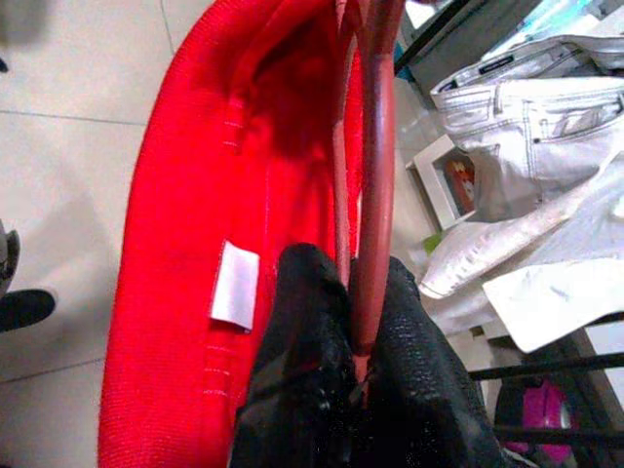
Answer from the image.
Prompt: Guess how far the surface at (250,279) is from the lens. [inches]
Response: 5 inches

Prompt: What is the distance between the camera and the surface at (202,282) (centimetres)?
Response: 12 centimetres

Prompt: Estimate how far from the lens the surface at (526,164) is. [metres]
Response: 0.58 metres

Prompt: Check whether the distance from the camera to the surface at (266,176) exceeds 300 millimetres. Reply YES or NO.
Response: NO

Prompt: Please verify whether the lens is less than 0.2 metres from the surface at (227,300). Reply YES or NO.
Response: YES

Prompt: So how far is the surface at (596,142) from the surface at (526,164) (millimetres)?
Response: 88 millimetres

